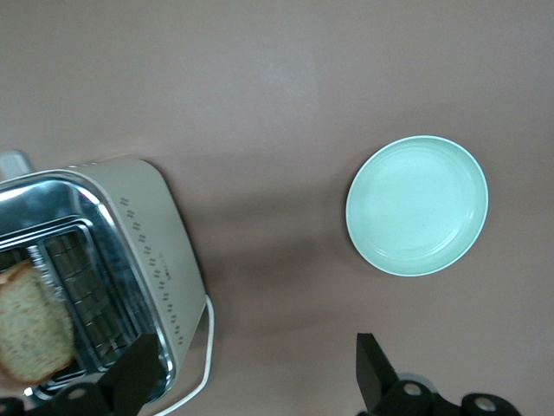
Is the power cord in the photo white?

Yes, the power cord is white.

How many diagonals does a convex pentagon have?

A convex pentagon has five diagonals.

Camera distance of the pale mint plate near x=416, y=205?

478 mm.

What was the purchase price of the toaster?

The photo cannot tell.

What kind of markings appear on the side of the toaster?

The side of the toaster bears rows of small, dark printed markings.

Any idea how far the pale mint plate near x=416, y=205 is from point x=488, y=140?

133 mm.

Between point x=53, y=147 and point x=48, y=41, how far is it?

133 mm.

